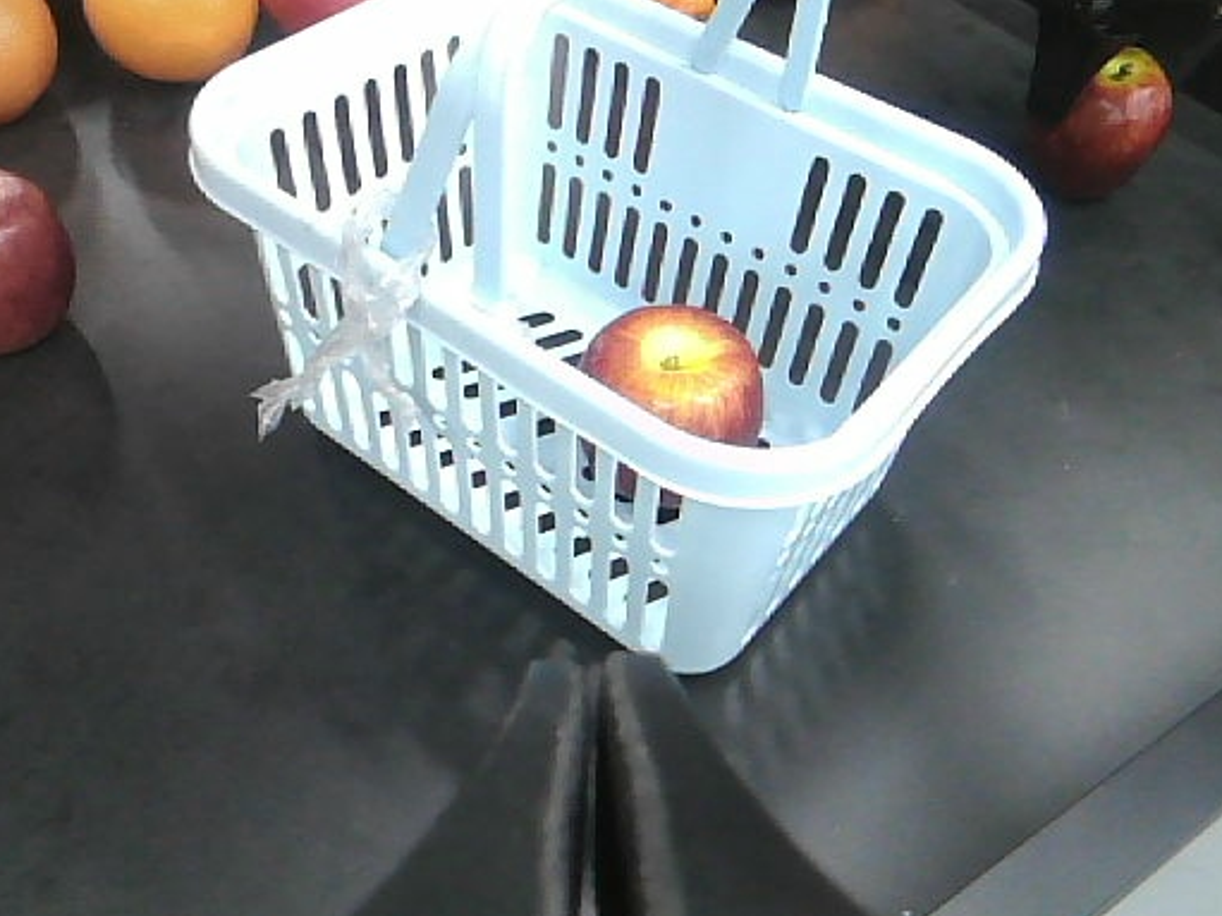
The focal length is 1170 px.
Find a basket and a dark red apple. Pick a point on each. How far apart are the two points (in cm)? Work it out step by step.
Basket: at (591, 156), depth ≈ 51.7 cm
Dark red apple: at (1086, 156), depth ≈ 62.3 cm
Gap across the image ≈ 26.7 cm
Depth gap = 62.3 - 51.7 = 10.6 cm
Distance = √(gap across the image² + depth gap²) = √(26.7² + 10.6²) = 28.7 cm
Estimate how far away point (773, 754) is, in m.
0.42
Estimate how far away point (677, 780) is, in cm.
8.9
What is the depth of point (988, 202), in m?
0.41
